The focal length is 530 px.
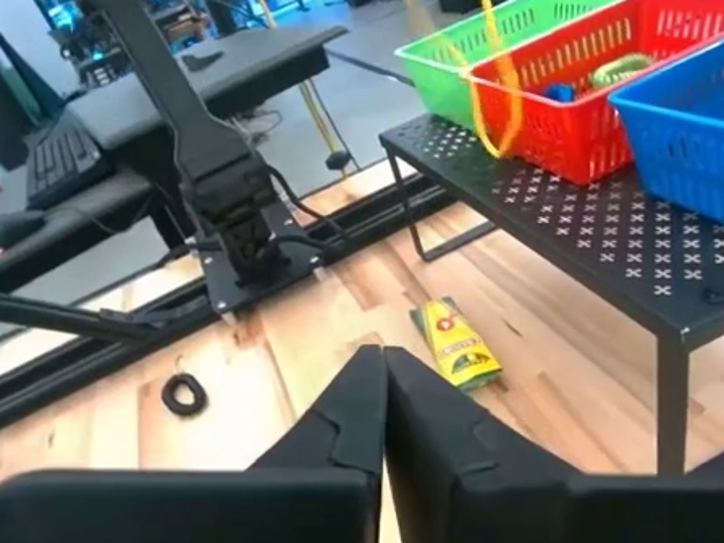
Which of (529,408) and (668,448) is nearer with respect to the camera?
(668,448)

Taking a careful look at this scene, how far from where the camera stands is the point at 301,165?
308.0cm

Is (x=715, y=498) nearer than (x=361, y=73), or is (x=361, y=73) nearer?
(x=715, y=498)

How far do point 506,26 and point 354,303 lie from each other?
0.934 ft

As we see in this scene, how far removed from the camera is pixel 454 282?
49.0 centimetres

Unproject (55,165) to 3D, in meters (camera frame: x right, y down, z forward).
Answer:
(-0.580, -0.201, 0.961)

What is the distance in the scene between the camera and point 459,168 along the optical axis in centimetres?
37.0

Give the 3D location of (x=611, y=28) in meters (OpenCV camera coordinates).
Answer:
(0.174, -0.170, 0.371)

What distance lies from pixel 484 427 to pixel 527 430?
303mm

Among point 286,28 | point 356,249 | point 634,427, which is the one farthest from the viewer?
point 286,28

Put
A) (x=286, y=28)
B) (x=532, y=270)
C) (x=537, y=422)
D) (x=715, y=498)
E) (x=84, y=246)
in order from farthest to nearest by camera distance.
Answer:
(x=286, y=28) > (x=84, y=246) > (x=532, y=270) > (x=537, y=422) > (x=715, y=498)

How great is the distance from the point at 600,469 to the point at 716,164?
0.185 meters

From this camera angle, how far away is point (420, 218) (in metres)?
0.594

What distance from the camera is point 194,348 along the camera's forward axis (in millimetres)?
532

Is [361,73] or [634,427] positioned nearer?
[634,427]

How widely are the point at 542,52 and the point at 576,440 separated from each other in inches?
10.16

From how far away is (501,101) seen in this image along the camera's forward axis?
1.060 feet

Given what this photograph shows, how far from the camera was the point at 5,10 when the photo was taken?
11.267 ft

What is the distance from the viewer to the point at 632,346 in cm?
37.4

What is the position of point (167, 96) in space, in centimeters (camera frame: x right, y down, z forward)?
(-18.3, -16.5, 48.3)

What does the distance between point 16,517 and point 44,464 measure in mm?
526

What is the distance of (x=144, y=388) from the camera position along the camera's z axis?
1.653 ft

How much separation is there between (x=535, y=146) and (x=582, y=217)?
6.2cm
